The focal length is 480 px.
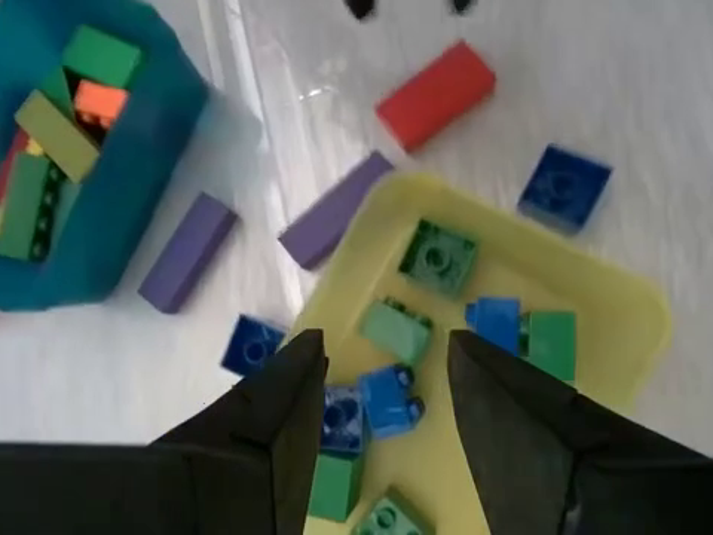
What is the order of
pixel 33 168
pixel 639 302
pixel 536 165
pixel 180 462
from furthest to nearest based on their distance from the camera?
1. pixel 33 168
2. pixel 536 165
3. pixel 639 302
4. pixel 180 462

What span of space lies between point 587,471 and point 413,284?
0.673 ft

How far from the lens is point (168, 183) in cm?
31.3

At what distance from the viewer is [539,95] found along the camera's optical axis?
0.27 meters

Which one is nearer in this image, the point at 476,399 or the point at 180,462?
the point at 180,462

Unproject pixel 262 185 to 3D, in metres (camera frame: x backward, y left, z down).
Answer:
(-0.299, 0.059, -0.051)

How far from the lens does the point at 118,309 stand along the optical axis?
30.8 centimetres

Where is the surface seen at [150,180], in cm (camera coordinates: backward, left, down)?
(-29.1, 12.8, -5.4)

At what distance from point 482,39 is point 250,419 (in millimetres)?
279

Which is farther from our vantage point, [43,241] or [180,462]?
[43,241]

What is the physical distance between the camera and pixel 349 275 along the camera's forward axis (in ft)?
0.78

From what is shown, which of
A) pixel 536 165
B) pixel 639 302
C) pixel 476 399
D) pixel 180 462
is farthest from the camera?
pixel 536 165

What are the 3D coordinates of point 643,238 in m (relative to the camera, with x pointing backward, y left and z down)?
(-0.249, -0.144, -0.014)

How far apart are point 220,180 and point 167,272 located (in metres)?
0.07

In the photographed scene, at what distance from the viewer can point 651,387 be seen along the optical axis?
238 mm

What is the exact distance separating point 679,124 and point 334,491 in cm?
25.2

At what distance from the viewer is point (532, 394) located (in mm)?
74

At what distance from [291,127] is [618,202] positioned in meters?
0.19

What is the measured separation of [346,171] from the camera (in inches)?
11.35

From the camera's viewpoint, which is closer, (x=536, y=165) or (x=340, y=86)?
(x=536, y=165)

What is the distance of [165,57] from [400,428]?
0.23 metres

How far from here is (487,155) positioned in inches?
10.70

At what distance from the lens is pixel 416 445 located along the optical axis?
0.835 feet
